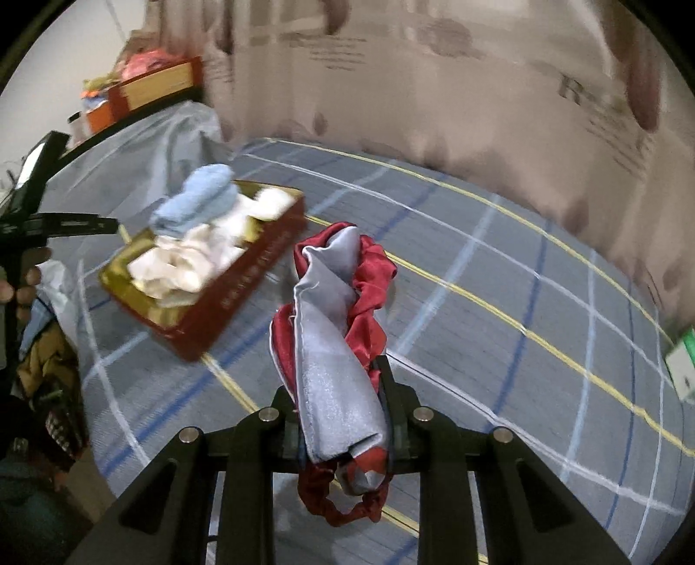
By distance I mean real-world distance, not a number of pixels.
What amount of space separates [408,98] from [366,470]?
52.9 cm

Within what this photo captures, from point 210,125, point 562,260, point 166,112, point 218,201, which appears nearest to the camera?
point 218,201

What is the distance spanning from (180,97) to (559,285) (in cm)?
113.9

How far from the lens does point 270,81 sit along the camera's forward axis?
488 mm

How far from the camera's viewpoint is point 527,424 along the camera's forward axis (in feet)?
0.578

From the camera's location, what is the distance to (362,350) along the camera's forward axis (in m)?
0.092

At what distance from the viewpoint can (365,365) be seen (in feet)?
0.301

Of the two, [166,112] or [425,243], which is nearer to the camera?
[425,243]

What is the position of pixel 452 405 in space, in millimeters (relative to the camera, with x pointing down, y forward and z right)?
(91, 194, 87)

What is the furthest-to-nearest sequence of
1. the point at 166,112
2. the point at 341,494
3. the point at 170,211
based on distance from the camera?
the point at 166,112 → the point at 170,211 → the point at 341,494

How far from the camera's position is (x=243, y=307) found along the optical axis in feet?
0.843

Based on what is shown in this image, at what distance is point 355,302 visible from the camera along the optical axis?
96mm

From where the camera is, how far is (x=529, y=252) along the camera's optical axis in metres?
0.326

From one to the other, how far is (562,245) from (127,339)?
0.626 meters

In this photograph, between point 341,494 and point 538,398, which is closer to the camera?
point 341,494

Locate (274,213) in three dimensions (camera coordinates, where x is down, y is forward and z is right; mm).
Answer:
(-92, 287, -82)

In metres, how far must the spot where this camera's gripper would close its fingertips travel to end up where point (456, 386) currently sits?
0.127

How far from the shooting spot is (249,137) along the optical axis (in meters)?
0.596

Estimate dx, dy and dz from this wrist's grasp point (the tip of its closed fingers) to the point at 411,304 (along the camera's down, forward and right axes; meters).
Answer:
(-0.026, 0.135, 0.064)

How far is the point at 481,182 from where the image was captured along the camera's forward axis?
1.352 ft

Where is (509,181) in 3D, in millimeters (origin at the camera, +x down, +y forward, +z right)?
(-199, 376, 287)

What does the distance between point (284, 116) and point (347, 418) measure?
2.430 ft

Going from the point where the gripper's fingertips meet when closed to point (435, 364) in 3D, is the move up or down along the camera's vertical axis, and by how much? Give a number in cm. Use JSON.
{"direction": "down", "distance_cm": 2.5}

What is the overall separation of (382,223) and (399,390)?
29.9 cm

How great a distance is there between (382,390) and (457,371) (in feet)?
0.522

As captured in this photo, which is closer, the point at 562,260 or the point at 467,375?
the point at 467,375

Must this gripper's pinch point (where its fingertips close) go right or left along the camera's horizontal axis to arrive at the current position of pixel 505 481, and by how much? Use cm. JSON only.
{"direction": "right", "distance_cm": 3.8}
